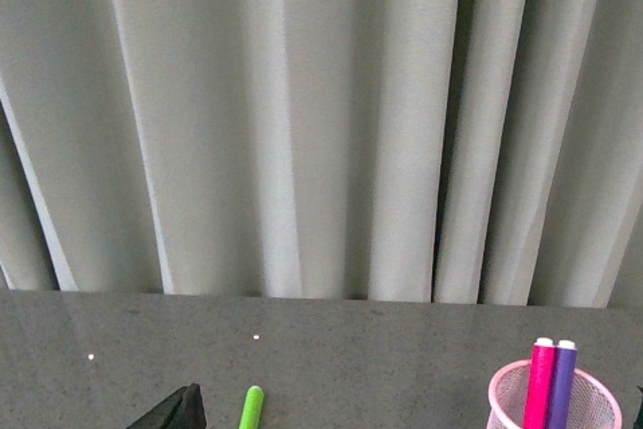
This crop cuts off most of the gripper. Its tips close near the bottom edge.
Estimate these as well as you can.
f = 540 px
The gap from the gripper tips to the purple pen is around 11.4 inches.
